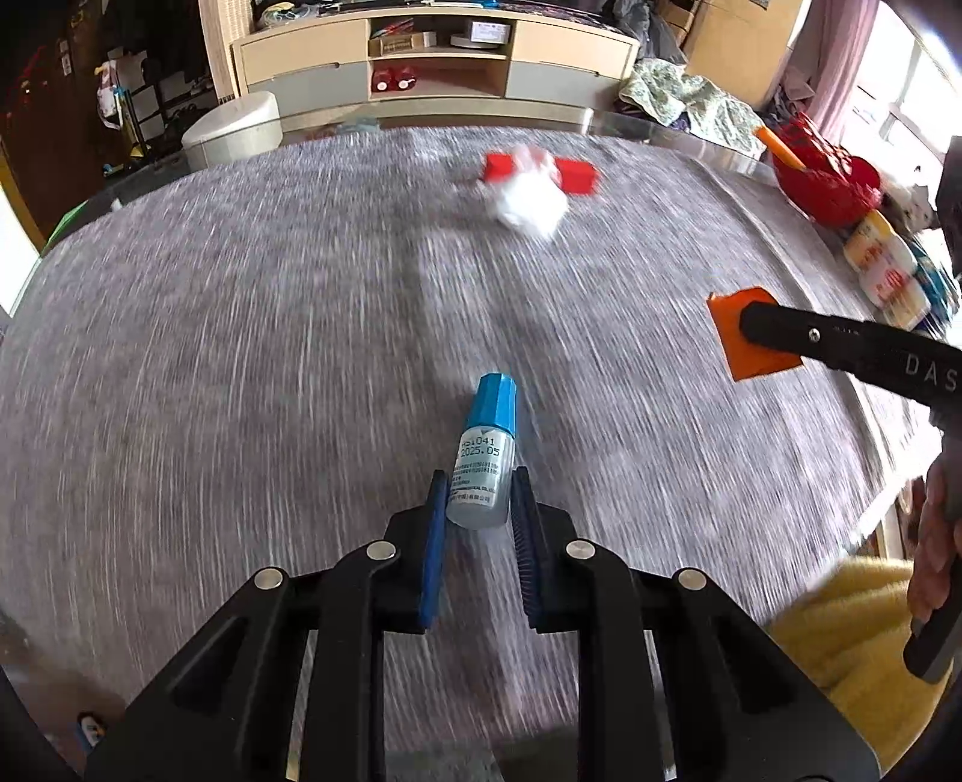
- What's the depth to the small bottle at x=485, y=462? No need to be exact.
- 11 cm
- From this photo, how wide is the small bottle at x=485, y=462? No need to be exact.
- 2 cm
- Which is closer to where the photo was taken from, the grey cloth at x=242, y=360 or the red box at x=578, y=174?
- the grey cloth
